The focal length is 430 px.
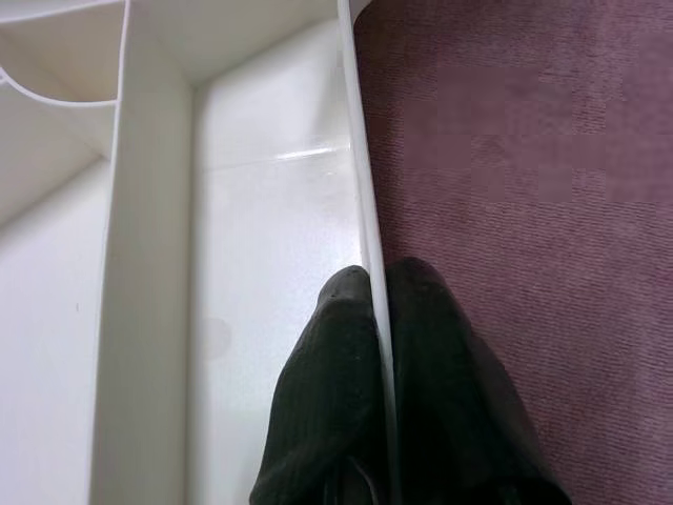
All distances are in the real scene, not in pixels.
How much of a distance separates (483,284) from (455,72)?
8.6 cm

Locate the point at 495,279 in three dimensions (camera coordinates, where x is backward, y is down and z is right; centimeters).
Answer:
(-13.5, 0.9, 4.9)

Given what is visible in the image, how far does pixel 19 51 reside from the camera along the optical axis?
0.16 m

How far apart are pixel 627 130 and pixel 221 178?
14.9 centimetres

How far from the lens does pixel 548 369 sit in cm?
12.3

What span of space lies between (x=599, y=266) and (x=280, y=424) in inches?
4.57

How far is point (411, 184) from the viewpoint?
0.504ft

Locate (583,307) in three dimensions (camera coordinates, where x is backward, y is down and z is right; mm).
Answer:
(-128, 17, 73)

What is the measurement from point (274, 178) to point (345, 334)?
0.11 meters

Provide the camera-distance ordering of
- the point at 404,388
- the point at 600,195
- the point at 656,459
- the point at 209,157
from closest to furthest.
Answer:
the point at 404,388 → the point at 656,459 → the point at 600,195 → the point at 209,157

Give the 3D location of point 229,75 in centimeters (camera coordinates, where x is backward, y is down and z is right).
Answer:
(-18.4, -7.7, -4.9)

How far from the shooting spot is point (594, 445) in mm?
114

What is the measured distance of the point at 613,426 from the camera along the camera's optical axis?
4.53 inches

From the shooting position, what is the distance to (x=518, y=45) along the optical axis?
164mm

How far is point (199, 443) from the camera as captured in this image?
13.8 centimetres

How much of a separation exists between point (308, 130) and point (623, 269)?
11.8cm

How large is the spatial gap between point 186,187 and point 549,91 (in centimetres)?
14.2

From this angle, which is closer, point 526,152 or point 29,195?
point 526,152

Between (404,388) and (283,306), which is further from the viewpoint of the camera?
(283,306)

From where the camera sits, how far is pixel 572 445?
4.51 inches

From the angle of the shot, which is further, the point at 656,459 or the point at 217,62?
the point at 217,62

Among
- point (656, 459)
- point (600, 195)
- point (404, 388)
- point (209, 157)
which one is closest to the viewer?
point (404, 388)

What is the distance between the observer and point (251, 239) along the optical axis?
6.18 inches
